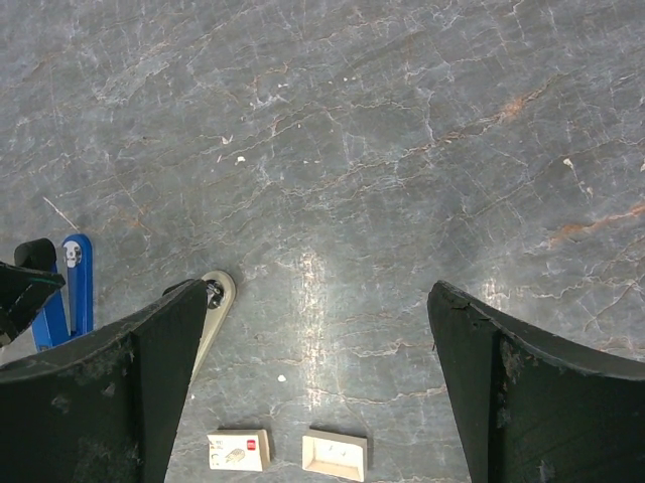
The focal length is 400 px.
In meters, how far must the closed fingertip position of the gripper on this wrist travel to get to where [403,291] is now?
0.187

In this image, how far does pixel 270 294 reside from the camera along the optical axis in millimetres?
358

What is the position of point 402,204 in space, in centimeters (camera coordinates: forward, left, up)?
(32.2, -6.7, 3.1)

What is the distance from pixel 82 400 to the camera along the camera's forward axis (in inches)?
2.85

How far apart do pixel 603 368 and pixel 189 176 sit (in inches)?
14.72

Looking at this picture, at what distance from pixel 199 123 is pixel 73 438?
0.354 metres

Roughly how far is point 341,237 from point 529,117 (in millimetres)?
171

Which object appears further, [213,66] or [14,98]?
[14,98]

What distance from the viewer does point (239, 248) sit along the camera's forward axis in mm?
368

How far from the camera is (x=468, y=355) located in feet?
0.365

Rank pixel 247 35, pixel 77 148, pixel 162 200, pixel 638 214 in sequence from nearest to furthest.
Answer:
pixel 638 214
pixel 247 35
pixel 162 200
pixel 77 148

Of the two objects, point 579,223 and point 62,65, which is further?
point 62,65

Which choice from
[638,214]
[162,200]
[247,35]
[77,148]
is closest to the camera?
[638,214]

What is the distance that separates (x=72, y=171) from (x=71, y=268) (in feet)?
0.354

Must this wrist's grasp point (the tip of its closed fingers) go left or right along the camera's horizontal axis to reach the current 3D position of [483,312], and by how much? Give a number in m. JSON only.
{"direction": "right", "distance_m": 0.046}

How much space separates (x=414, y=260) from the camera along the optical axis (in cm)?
31.8

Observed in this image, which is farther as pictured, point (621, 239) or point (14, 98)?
point (14, 98)

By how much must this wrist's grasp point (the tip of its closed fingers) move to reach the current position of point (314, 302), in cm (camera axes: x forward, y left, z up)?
(19.6, 0.3, -3.4)

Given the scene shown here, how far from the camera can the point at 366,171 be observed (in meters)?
0.331

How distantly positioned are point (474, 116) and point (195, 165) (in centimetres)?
25.5

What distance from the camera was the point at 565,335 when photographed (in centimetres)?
28.5

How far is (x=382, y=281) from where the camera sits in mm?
327

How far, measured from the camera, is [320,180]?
343mm

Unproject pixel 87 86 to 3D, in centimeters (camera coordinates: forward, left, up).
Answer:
(42.7, 25.5, 17.2)

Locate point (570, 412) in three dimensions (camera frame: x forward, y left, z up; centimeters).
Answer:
(6.6, -4.2, -2.9)

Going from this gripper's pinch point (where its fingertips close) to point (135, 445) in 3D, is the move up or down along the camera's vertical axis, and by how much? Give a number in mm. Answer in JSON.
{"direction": "down", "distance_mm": 31}

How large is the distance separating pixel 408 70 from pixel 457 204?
11.6 cm
